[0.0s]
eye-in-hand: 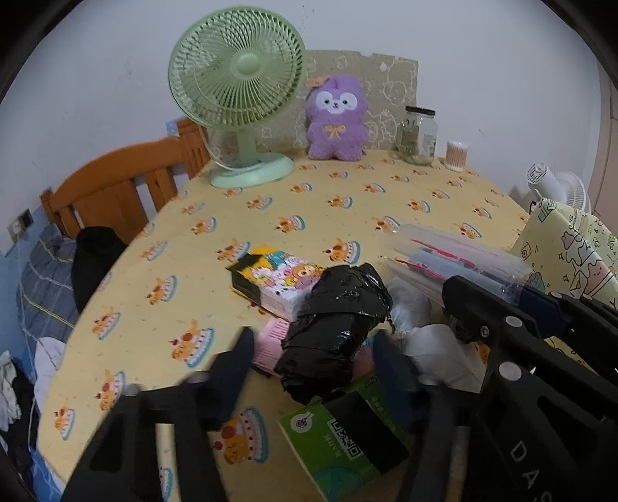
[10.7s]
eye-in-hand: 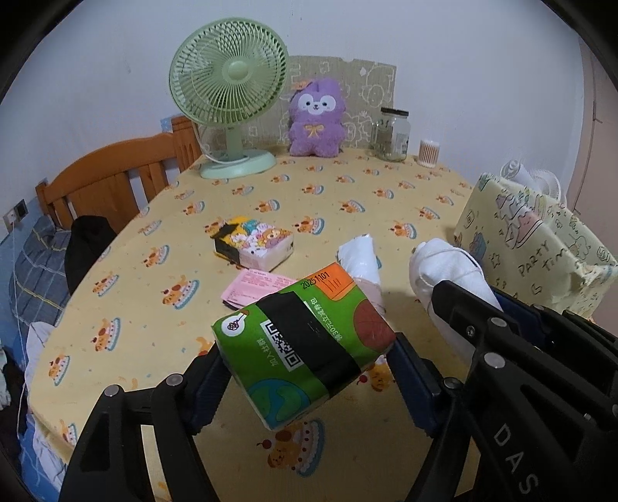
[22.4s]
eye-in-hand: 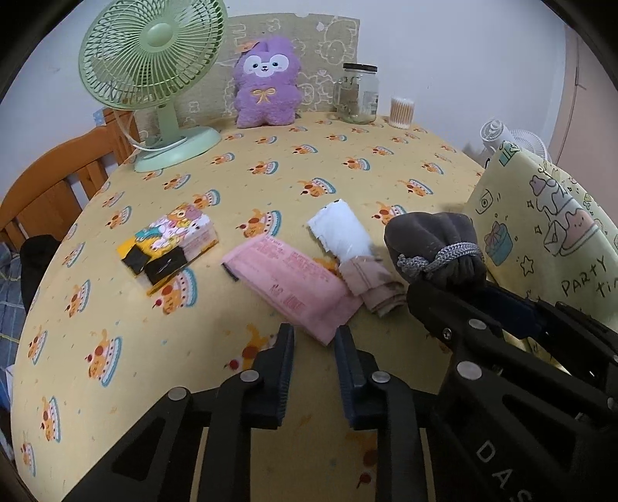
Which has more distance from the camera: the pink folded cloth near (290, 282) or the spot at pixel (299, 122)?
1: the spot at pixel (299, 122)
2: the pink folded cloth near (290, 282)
1: the spot at pixel (299, 122)
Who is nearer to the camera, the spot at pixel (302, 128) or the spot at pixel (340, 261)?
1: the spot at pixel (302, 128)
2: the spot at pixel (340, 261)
2: the spot at pixel (340, 261)
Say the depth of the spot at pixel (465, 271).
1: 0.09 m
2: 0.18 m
1: 0.09 m
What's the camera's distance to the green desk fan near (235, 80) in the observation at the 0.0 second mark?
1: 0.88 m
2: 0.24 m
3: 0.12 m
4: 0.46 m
2: 0.24 m
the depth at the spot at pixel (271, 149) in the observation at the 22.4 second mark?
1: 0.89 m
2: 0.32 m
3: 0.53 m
2: 0.32 m
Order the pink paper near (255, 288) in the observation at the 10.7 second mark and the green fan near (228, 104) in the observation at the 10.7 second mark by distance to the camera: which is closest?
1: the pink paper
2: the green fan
1: the pink paper
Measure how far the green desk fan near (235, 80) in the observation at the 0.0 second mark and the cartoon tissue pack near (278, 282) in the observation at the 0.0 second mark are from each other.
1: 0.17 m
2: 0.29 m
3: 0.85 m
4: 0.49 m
2: 0.29 m
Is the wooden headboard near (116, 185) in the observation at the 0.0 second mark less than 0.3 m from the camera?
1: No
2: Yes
1: No
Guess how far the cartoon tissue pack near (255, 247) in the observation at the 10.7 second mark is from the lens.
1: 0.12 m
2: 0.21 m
2: 0.21 m
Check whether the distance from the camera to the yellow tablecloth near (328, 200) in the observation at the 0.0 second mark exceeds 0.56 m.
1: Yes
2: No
2: No
